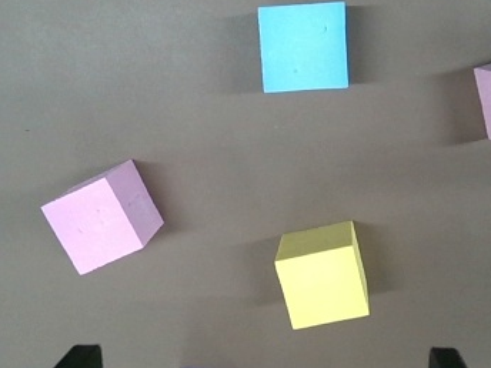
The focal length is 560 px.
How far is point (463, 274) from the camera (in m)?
0.486
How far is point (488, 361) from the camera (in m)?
0.505
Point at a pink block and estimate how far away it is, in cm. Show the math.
Location: (106, 217)
Edges: (60, 241), (148, 197)
Size in pixels = √((148 − 60)² + (241 − 197)²) = 98 px
Actual size ≈ 7.7 cm
Distance = focal length × actual size / size in pixels = 560 × 7.7 / 98 = 44.0 cm
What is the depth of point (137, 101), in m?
0.463
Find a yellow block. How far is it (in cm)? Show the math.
Location: (319, 260)
Edges: (311, 230), (330, 321)
Size in pixels = √((330 − 311)² + (321 − 230)²) = 93 px
Actual size ≈ 7.6 cm
Distance = focal length × actual size / size in pixels = 560 × 7.6 / 93 = 45.8 cm
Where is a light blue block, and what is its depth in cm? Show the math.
Location: (303, 36)
Edges: (301, 5), (307, 89)
Size in pixels = √((307 − 301)² + (89 − 5)²) = 84 px
Actual size ≈ 5.8 cm
Distance = focal length × actual size / size in pixels = 560 × 5.8 / 84 = 38.7 cm
